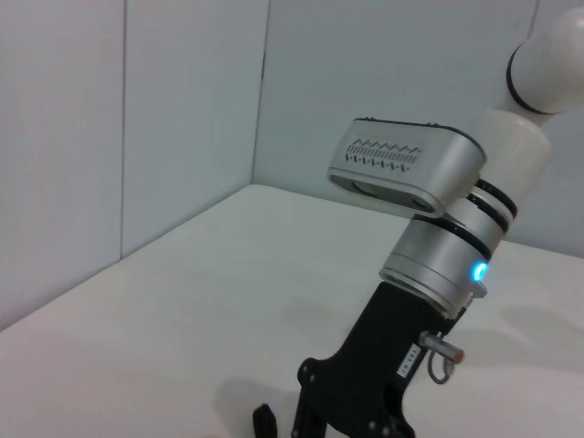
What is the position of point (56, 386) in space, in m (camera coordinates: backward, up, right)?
(-0.451, -0.133, -0.185)

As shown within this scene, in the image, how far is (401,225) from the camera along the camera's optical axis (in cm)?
89.0

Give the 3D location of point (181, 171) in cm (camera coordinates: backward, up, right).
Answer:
(-74.5, 6.8, -14.1)

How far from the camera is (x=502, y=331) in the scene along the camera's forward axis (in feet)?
2.040

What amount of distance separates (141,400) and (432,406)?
24.7 centimetres

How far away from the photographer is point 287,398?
0.472m

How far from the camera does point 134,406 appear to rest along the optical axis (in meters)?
0.441

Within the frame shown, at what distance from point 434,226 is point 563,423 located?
257 millimetres

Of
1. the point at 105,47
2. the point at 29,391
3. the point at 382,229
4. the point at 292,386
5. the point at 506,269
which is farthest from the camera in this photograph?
the point at 382,229

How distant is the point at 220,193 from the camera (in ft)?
2.912

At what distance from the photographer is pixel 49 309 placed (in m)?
0.549

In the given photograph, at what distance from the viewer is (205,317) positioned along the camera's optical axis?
0.573 meters

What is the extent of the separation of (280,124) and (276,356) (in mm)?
516

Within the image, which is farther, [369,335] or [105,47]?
[105,47]

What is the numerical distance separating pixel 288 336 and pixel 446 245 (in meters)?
0.247

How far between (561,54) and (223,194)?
61.2cm

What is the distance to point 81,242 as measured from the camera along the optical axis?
1.928 feet

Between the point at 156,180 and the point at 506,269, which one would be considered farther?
the point at 506,269

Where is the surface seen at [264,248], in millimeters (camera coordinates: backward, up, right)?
(-746, -37, -30)

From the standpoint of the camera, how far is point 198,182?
2.637ft

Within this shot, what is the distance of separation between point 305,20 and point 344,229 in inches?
13.26

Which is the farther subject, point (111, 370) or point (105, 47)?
point (105, 47)

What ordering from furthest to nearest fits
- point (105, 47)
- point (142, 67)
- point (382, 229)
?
point (382, 229), point (142, 67), point (105, 47)
